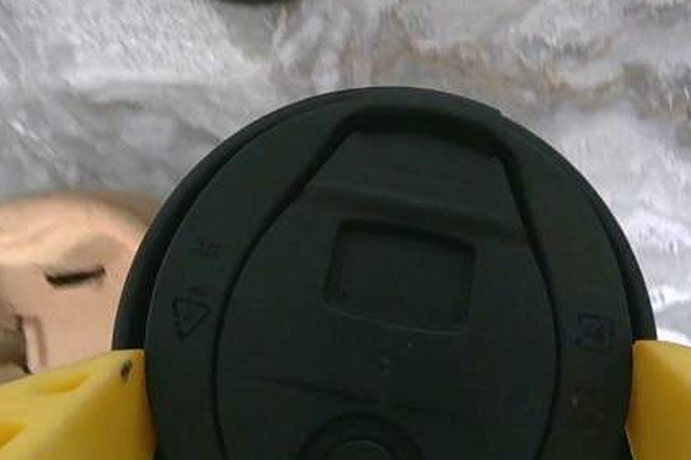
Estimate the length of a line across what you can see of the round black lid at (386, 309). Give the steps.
Physical size: about 7.8 cm
Edge pixels: (120, 309), (650, 309)
Size in the image = 650 - 120 = 530 px
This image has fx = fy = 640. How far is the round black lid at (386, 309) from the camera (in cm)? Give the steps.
Distance from the camera = focal length * physical size / size in the image = 640 * 7.8 / 530 = 9.4 cm
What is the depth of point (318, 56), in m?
0.272
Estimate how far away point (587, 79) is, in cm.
27.0
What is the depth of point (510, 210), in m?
0.094
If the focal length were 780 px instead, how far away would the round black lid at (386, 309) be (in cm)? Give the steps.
Distance from the camera = focal length * physical size / size in the image = 780 * 7.8 / 530 = 11.5 cm
